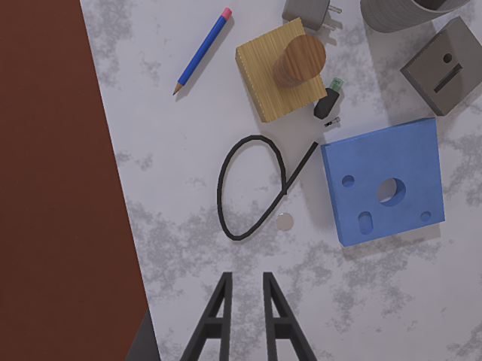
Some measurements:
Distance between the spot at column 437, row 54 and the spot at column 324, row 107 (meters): 0.145
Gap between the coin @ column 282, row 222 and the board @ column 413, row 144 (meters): 0.056
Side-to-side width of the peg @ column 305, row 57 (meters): 0.034
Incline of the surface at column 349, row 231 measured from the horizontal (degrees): 0
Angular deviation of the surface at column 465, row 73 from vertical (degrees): 90
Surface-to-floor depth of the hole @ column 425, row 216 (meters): 0.003
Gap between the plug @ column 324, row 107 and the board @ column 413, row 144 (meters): 0.032
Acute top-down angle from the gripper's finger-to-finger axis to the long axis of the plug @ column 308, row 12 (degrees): 18
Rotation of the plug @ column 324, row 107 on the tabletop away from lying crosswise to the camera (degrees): 62
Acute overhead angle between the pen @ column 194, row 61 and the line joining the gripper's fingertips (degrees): 53
